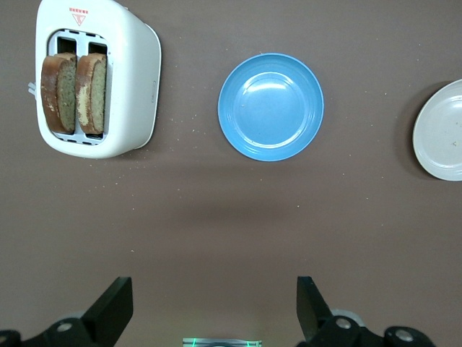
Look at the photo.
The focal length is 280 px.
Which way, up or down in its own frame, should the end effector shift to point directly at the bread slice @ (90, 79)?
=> up
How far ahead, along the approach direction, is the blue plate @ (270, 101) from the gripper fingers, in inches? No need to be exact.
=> ~15 inches
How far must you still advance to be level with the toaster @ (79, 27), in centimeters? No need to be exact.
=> ~22 centimeters
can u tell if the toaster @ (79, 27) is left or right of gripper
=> left
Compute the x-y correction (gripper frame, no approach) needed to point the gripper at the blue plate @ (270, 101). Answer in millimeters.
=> right by 80 millimeters, up by 173 millimeters
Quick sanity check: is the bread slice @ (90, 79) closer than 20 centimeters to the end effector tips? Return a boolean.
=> false
